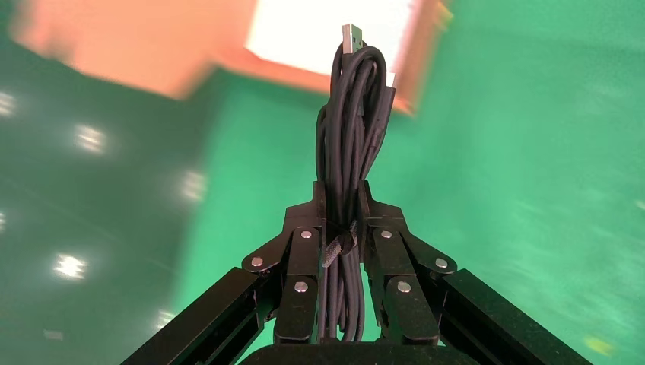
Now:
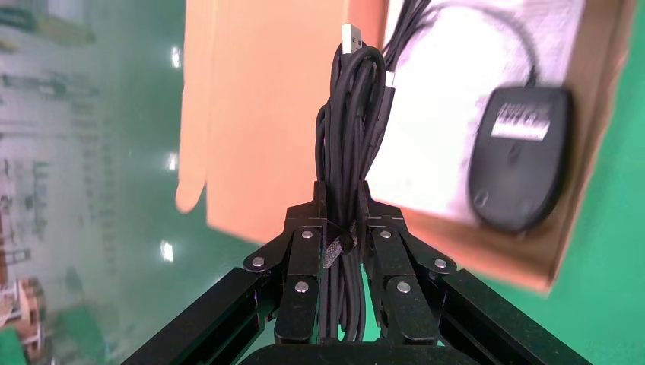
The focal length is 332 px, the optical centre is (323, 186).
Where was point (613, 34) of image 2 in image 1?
out of view
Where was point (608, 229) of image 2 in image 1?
[455, 71]
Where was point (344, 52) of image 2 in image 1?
moved
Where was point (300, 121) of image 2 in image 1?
out of view
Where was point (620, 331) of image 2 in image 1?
[453, 153]
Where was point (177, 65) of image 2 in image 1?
out of view
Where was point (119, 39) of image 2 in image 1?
out of view
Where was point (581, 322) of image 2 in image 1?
[429, 151]
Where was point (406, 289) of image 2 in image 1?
on the gripper
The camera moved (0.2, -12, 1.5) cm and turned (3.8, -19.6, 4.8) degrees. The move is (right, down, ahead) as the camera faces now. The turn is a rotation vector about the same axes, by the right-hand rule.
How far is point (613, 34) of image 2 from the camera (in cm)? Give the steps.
Same point in image 1: out of view, so can't triangulate
Estimated depth ~ 19.8 cm
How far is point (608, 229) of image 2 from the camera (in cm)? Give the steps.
Same point in image 1: (455, 71)
Lens distortion: small
Without the rotation = (455, 71) rotated by (-3.8, 19.6, -4.8) degrees = (596, 55)
Disparity in y = 55 - 229 = -174 px
Pixels from centre = 55 - 186 = -131 px
Depth = (focal length * move down - pixels from centre * move ahead) / disparity = (332 * (-12) - (-131) * 1.5) / (-174) = (-3984 - (-196.5)) / (-174) = -3787.5 / (-174) = 21.8 cm
